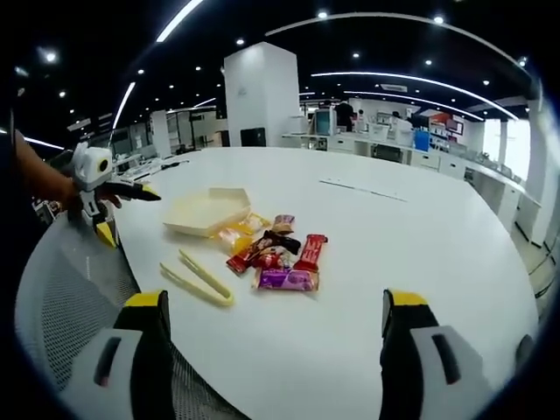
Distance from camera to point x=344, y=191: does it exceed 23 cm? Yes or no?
yes
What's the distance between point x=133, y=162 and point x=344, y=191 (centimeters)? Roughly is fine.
approximately 578 cm
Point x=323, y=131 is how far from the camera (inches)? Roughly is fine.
approximately 96 in
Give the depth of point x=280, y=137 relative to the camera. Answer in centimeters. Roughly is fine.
approximately 311 cm
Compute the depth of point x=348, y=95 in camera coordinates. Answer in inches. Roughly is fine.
approximately 214 in
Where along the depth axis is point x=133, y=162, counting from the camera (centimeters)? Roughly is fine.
approximately 403 cm
